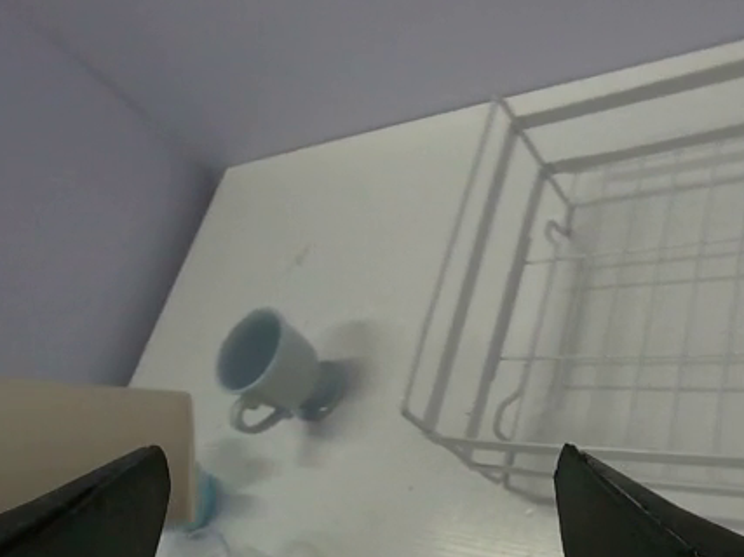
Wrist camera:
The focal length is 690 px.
**Is the paper cup within a radius of 99 millimetres around the gripper fingertips?**
No.

